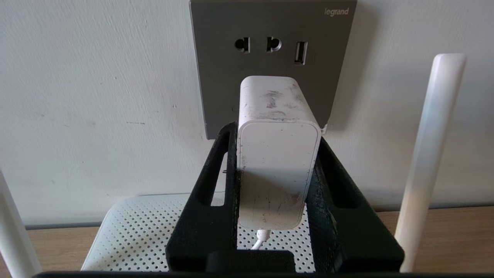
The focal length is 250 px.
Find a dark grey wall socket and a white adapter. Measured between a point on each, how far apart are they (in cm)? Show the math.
Dark grey wall socket: at (276, 38), depth ≈ 14.8 cm
White adapter: at (278, 140), depth ≈ 8.9 cm
Offset in the image plane ≈ 6.2 cm
Depth offset = 14.8 − 8.9 = 5.9 cm
Total distance = √(offset in the image plane² + depth offset²) = √(6.2² + 5.9²) = 8.6 cm
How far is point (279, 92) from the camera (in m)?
0.106
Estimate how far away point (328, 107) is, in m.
0.180
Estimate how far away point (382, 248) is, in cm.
6.4
